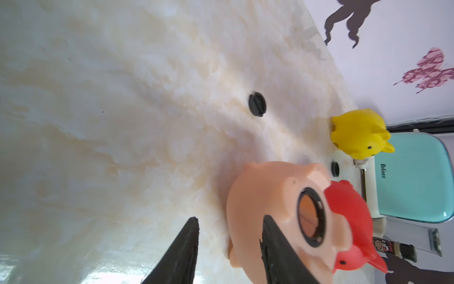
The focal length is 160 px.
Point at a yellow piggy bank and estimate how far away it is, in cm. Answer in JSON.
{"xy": [358, 134], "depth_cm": 36.6}
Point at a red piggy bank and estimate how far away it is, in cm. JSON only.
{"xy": [349, 208], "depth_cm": 21.4}
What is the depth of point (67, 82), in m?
0.117
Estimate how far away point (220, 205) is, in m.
0.188
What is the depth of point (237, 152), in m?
0.212
